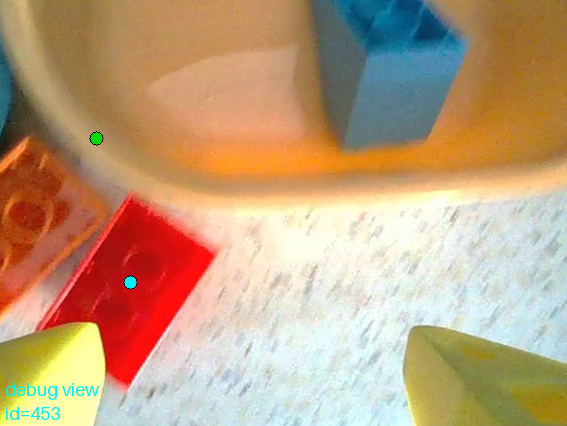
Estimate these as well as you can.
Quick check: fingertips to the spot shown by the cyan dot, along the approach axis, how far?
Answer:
44mm
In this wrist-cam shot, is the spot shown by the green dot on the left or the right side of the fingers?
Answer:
left
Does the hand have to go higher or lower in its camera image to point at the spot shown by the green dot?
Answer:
up
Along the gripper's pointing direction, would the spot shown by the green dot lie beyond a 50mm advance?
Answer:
no
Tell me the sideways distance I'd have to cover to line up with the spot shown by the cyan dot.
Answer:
36mm left
